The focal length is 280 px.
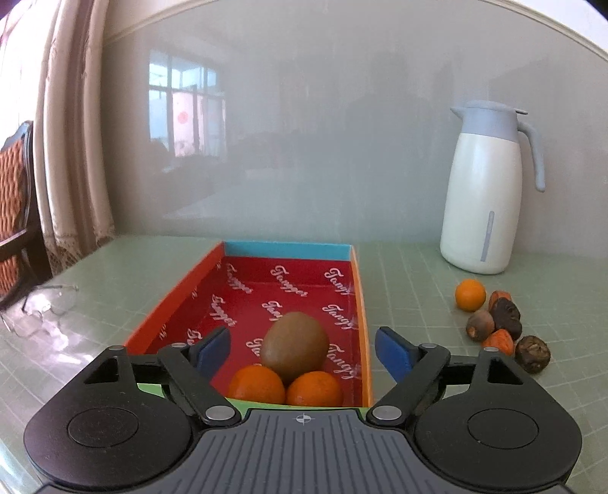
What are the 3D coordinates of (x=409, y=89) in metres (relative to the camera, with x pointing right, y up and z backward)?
(0.182, 0.303, -0.401)

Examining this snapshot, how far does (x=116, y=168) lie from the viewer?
553 millimetres

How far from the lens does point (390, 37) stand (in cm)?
36.6

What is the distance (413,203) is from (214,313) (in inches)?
15.12

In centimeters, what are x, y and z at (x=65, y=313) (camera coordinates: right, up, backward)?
(-32.2, -6.8, -27.7)

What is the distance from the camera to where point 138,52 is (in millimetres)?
433

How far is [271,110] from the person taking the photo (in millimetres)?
459

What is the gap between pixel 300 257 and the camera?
1.146 feet

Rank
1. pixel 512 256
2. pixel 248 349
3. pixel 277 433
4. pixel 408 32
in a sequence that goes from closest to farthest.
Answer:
1. pixel 277 433
2. pixel 248 349
3. pixel 408 32
4. pixel 512 256

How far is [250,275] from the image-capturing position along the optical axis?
0.363 meters

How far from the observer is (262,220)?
21.43 inches

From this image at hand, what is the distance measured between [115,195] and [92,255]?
0.664 ft

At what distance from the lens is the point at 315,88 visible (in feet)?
1.415

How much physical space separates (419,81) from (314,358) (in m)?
0.472

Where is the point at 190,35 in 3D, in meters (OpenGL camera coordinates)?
(-0.237, 0.475, -0.411)

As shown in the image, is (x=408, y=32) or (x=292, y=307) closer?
(x=292, y=307)

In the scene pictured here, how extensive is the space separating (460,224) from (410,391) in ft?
1.242

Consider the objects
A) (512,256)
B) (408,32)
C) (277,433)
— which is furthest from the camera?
(512,256)

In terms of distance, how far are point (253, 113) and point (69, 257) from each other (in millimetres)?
535

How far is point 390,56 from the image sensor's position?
382 millimetres

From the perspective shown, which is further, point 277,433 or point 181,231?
point 181,231

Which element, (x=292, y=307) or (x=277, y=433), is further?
(x=292, y=307)

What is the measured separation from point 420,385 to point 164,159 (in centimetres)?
62.1
